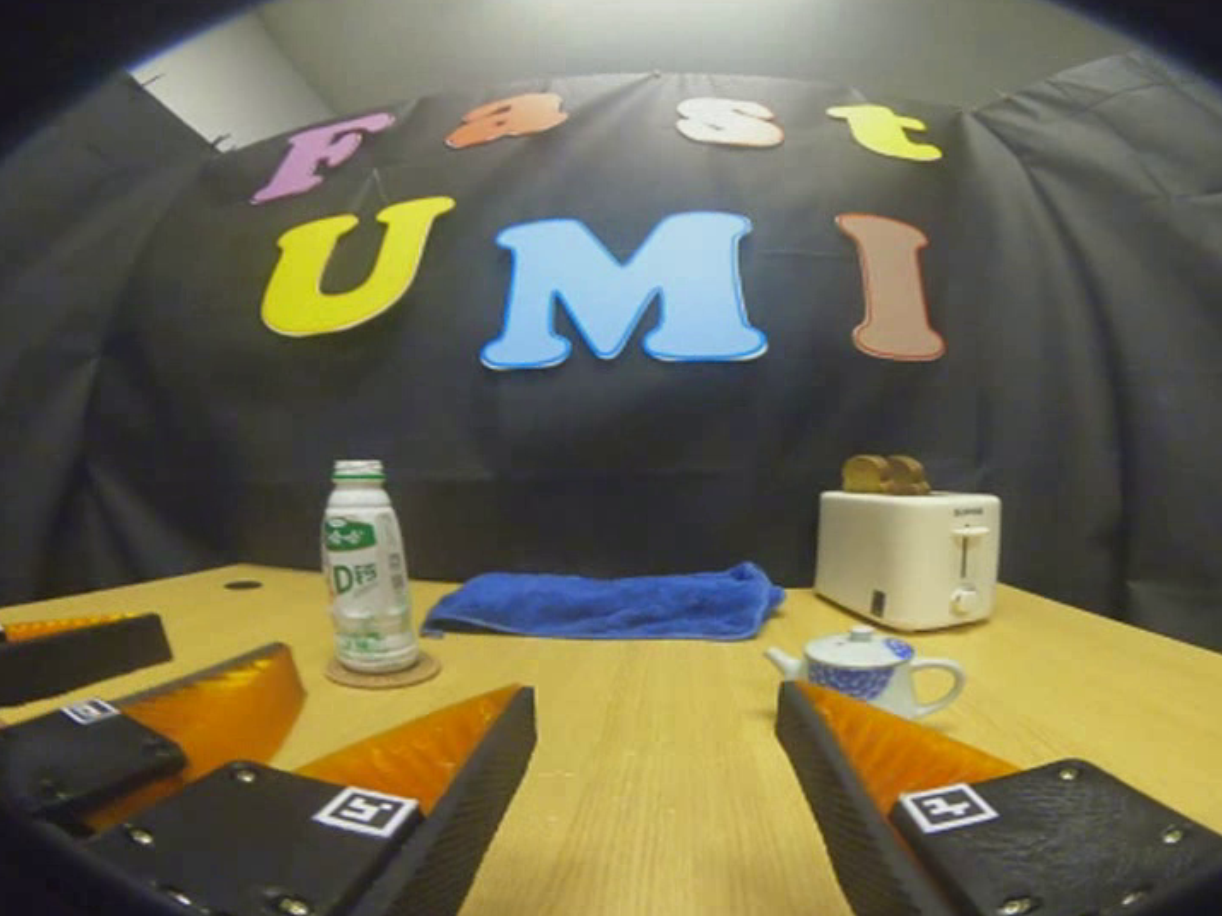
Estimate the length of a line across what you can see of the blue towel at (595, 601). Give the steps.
True size ≈ 35.8 cm
Edge pixels: (438, 601), (780, 601)
Apparent size = 780 - 438 = 342 px
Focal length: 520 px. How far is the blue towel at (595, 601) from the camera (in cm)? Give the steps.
Distance = focal length * true size / apparent size = 520 * 35.8 / 342 = 54.4 cm
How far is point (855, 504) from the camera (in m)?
0.513
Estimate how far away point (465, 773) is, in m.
0.091
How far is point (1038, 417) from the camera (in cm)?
57.5
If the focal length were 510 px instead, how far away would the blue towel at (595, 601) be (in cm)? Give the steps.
Distance = focal length * true size / apparent size = 510 * 35.8 / 342 = 53.4 cm
